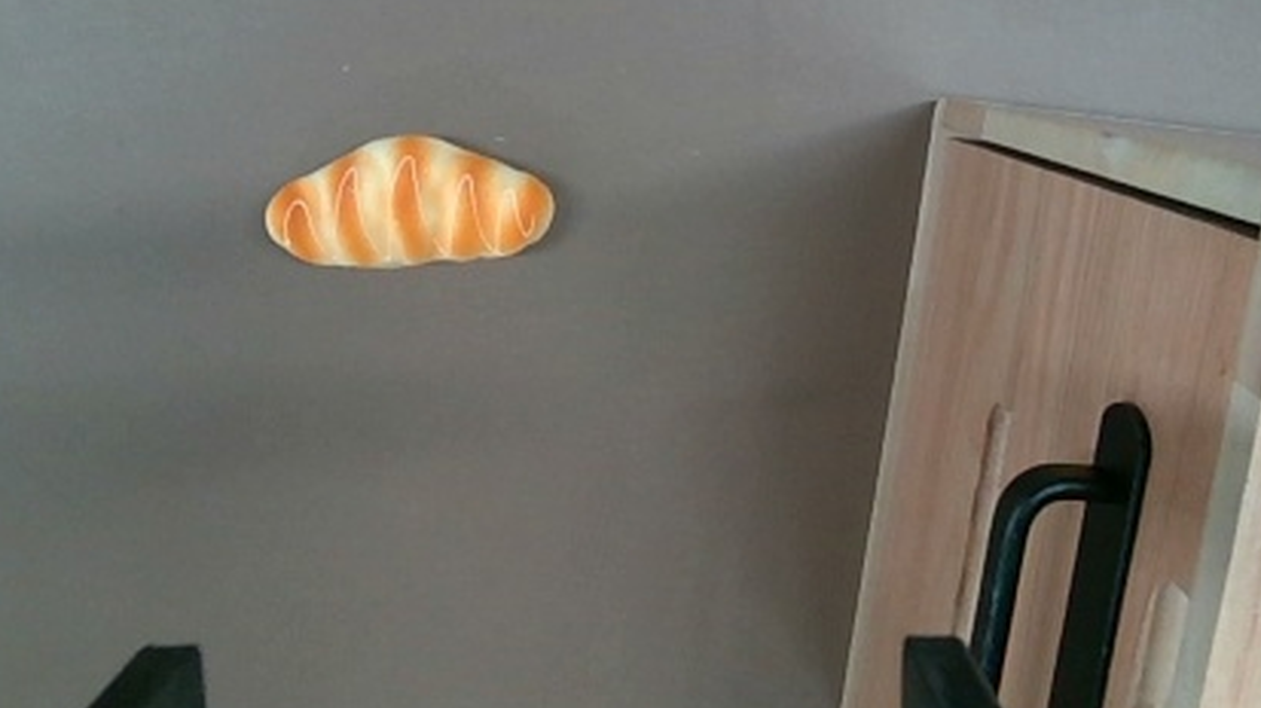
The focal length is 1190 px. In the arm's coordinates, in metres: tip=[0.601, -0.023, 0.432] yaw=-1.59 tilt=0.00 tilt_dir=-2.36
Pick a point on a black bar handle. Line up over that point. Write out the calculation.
Black bar handle: at (1103, 566)
Where the gripper would land: (603, 183)
Error right in the picture ≈ 0.148 m
Error up in the picture ≈ -0.077 m
Picture right, in the arm's axes = (cos(yaw), sin(yaw)) = (cos(-1.59), sin(-1.59)) = (-0.019, -1.000)
Picture up, in the arm's axes = (-sin(yaw), cos(yaw)) = (1.000, -0.019)
Move = error right · picture right + error up · picture up = 0.148 · (-0.019, -1.000) + (-0.077) · (1.000, -0.019) = (-0.080, -0.147) m
Goal = tip + move = (0.601, -0.023) + (-0.080, -0.147) = (0.521, -0.170) m
Distance to move = √((-0.080)² + (-0.147)²) = 0.167 m
Lined up before the move (within 0.02 m)? 0.167 ≥ 0.02, so no
